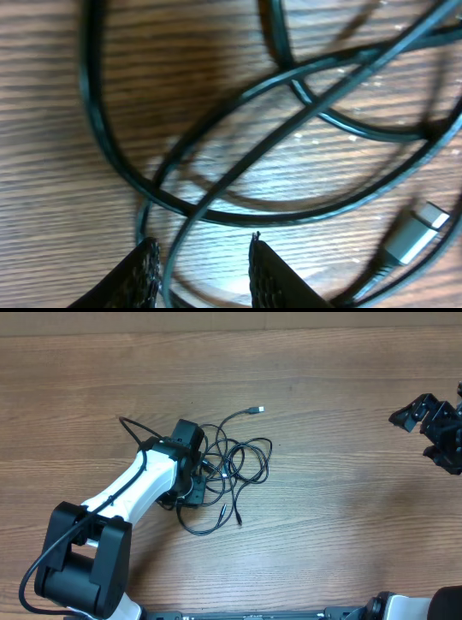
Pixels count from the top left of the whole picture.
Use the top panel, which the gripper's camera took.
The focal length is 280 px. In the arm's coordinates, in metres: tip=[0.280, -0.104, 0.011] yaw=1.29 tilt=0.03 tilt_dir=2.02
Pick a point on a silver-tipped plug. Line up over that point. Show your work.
Silver-tipped plug: pixel (417, 231)
Spot straight below the gripper: (204, 219)
Gap right in the image: about 0.087 m
Gap up in the image: about -0.004 m
Image right, in the arm's axes = (cos(yaw), sin(yaw)) = (cos(1.29), sin(1.29)) = (0.277, 0.961)
Image up, in the arm's axes = (-sin(yaw), cos(yaw)) = (-0.961, 0.277)
Move = gap right * image right + gap up * image up = 0.087 * (0.277, 0.961) + (-0.004) * (-0.961, 0.277) = (0.028, 0.082) m
Goal = tip + move = (0.280, -0.104) + (0.028, 0.082) = (0.308, -0.022) m
Distance to move = sqrt(0.028^2 + 0.082^2) = 0.087 m
Lined up already (within 0.02 m)? 0.087 >= 0.02, so no
